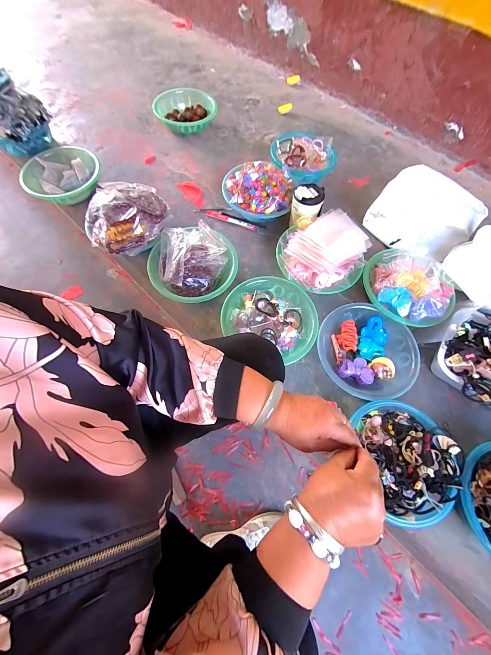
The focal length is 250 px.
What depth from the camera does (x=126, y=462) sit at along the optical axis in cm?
24.0

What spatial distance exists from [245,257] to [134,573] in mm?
728

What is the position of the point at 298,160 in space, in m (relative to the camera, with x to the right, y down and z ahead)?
(0.175, -0.549, 0.839)

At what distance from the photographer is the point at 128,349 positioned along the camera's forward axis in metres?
0.29

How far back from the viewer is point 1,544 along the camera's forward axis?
15.1 cm

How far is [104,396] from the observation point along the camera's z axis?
9.94 inches

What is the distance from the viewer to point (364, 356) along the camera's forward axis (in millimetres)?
648

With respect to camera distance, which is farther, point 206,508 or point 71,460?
point 206,508

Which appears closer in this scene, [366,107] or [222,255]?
[222,255]

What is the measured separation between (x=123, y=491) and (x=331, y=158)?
40.92 inches

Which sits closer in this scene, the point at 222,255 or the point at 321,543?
the point at 321,543

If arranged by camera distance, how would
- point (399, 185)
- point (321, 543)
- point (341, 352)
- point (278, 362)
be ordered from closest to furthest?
1. point (321, 543)
2. point (278, 362)
3. point (341, 352)
4. point (399, 185)

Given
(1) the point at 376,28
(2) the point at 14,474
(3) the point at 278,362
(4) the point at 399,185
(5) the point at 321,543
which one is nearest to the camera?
(2) the point at 14,474

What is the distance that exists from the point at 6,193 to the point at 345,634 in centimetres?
203.6

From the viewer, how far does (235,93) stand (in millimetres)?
1217

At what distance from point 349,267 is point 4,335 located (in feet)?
2.36

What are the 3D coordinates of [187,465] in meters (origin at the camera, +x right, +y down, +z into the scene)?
(-0.165, 0.392, 0.723)

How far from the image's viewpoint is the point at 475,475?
0.51 meters

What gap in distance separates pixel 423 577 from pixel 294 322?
0.73 meters

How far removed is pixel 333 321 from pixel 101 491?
23.48 inches

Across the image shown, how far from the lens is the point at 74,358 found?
221mm

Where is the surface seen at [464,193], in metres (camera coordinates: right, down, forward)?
(0.700, -0.426, 0.811)

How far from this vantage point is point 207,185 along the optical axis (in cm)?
93.1
